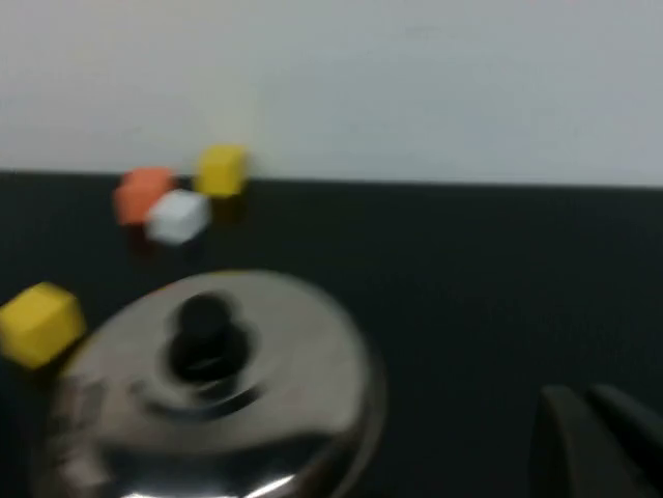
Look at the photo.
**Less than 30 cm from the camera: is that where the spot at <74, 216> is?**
no

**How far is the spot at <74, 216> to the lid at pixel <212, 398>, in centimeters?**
28.4 cm or so.

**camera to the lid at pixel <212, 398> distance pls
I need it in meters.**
Its depth is about 0.353 m.

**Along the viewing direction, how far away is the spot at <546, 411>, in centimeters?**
About 10.9 cm from the camera.

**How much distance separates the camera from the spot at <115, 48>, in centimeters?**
It's about 57.1 cm away.

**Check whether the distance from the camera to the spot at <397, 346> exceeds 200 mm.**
yes

